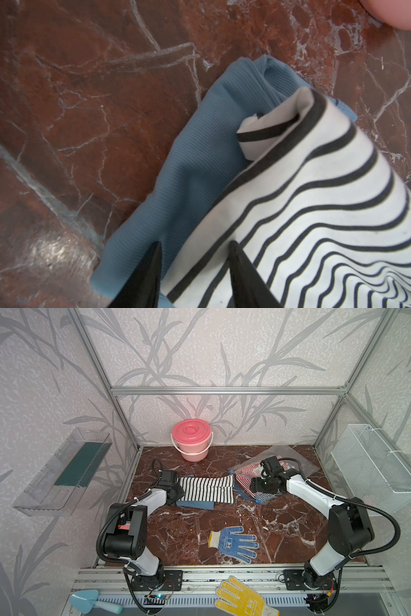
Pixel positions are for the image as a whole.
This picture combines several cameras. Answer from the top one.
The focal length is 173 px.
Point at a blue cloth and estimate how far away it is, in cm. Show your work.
Pixel: (202, 160)
Endpoints: (102, 294), (280, 61)
Span in pixels = sqrt((280 - 102)^2 + (294 - 61)^2) = 293 px
Physical span: about 18.1 cm
Depth = focal length * physical span / span in pixels = 173 * 18.1 / 293 = 10.7 cm
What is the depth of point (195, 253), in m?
0.089
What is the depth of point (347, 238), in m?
0.105
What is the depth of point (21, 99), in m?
0.094
